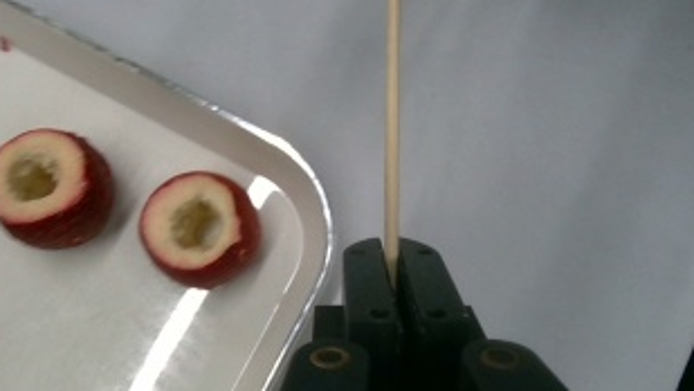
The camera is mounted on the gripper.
1. Is the gripper opening of 2.3 inches too narrow to fit around the red hawthorn-like fruit located at [198, 225]?
a: No
b: Yes
a
2. Looking at this image, is the white tray located at [57, 351] placed to the right or the left of the red hawthorn-like fruit located at [198, 225]?
a: left
b: right
a
3. If the red hawthorn-like fruit located at [198, 225] were slid to the white tray located at [57, 351], which way would it move in the image, down or up?
a: down
b: up
a
